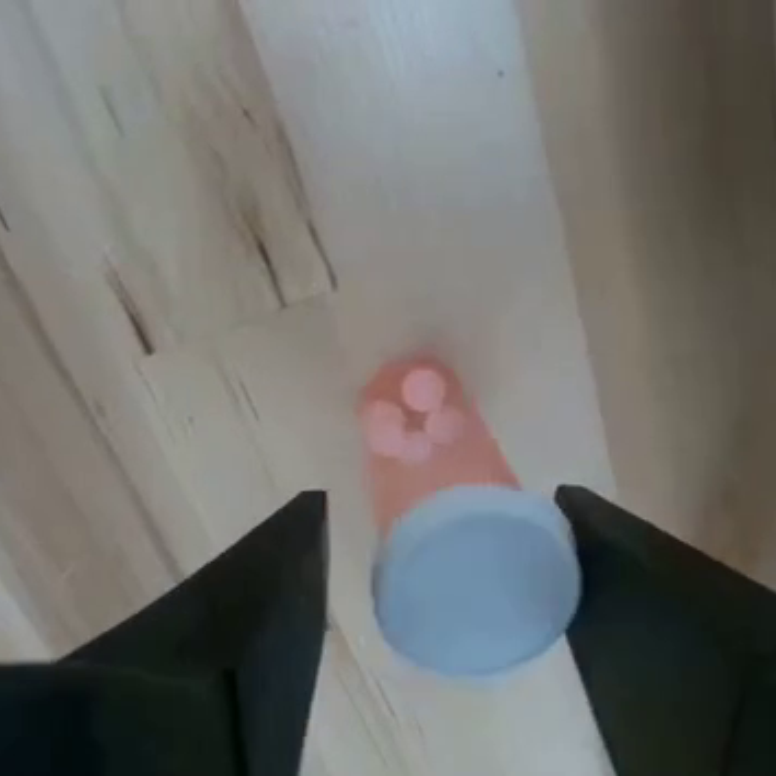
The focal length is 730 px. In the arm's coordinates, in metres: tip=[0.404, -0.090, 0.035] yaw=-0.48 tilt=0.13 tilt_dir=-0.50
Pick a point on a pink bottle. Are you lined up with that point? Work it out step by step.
Pink bottle: pixel (459, 546)
Spot straight below the gripper: (439, 519)
Offset right in the picture ≈ -0.001 m
Offset up in the picture ≈ 0.007 m (measured parallel to the ground, though from here the point appears below the landing spot)
Picture right, in the arm's axes = (cos(yaw), sin(yaw)) = (cos(-0.48), sin(-0.48)) = (0.887, -0.462)
Picture up, in the arm's axes = (-sin(yaw), cos(yaw)) = (0.462, 0.887)
Move = offset right * picture right + offset up * picture up = -0.001 * (0.887, -0.462) + 0.007 * (0.462, 0.887) = (0.002, 0.007) m
New position = tip + move = (0.404, -0.090) + (0.002, 0.007) = (0.406, -0.083) m
Distance to move = sqrt(0.002^2 + 0.007^2) = 0.007 m
Lined up (within 0.02 m)? 0.007 < 0.02, so yes
